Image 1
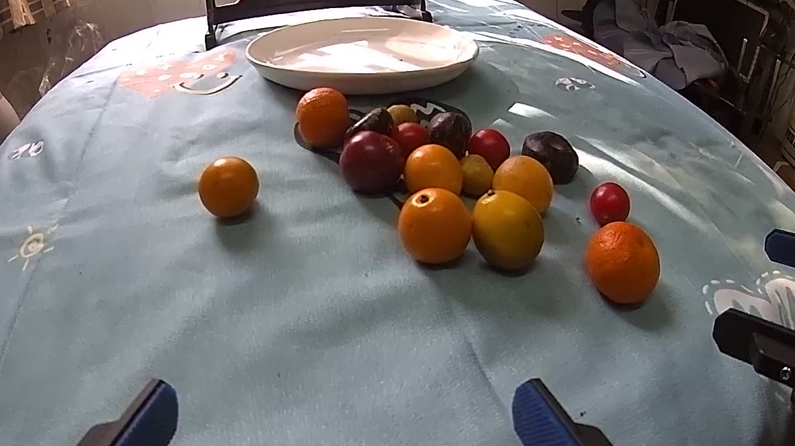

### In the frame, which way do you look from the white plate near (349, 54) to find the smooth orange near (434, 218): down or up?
down

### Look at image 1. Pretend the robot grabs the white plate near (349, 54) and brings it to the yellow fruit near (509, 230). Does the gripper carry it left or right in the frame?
right

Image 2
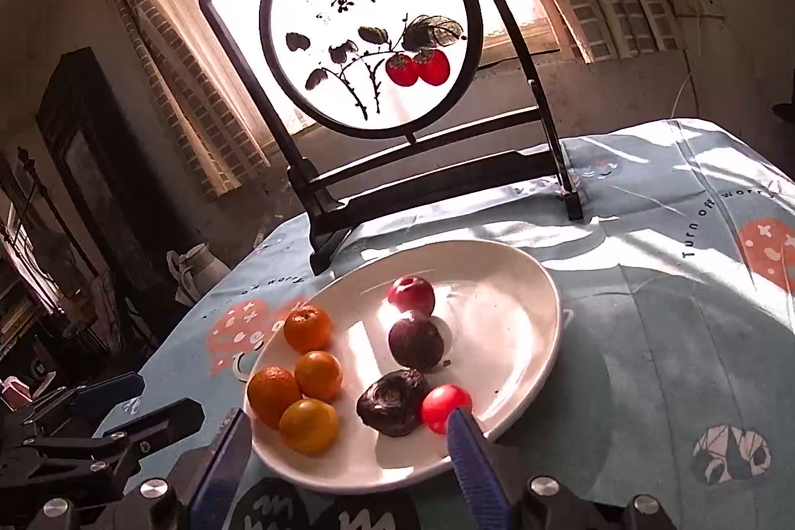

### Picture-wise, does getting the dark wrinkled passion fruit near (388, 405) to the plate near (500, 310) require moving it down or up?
up

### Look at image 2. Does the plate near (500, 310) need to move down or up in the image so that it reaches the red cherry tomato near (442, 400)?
down

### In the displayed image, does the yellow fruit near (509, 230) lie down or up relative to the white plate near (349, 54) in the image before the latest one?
down

